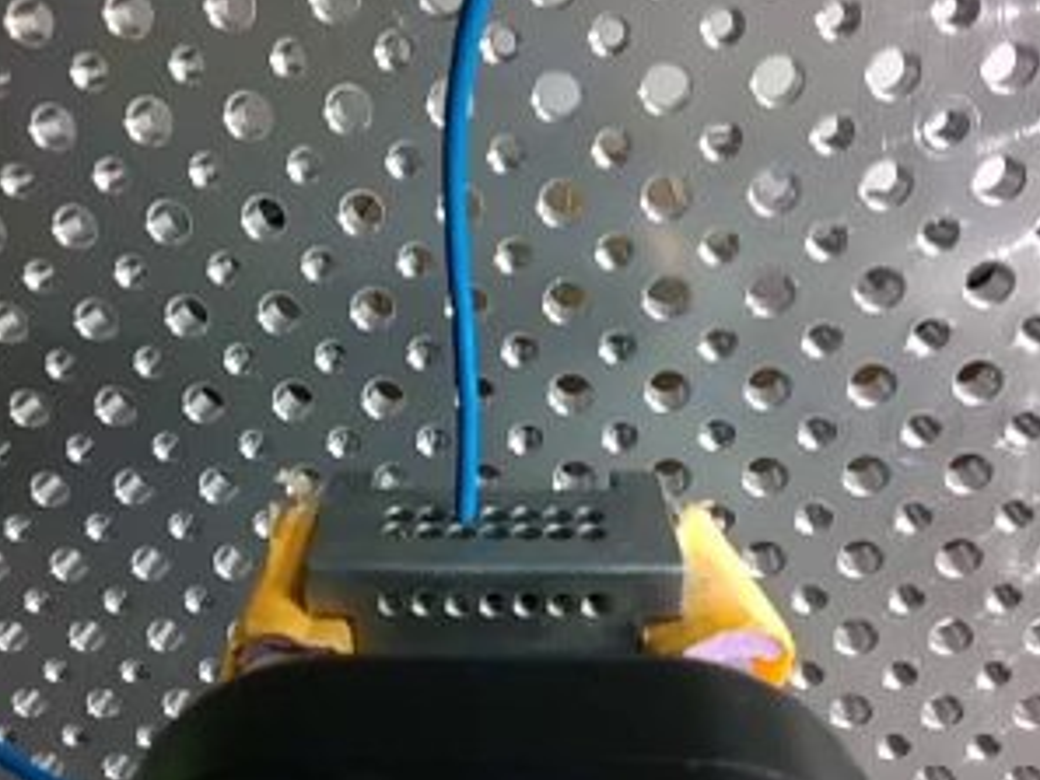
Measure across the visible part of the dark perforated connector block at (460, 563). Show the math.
Real span ≈ 4.0 cm
Opposite edges: (309, 563), (681, 563)
Span in pixels = 681 - 309 = 372 px
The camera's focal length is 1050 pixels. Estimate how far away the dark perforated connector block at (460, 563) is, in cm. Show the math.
Distance from the camera = focal length · real span / span in pixels = 1050 · 4.0 / 372 = 11.3 cm
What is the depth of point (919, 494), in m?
0.221
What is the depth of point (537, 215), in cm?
20.7
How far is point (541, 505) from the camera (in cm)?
12.4
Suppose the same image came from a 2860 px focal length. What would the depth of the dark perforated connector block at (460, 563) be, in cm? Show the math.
Distance from the camera = focal length · real span / span in pixels = 2860 · 4.0 / 372 = 30.8 cm
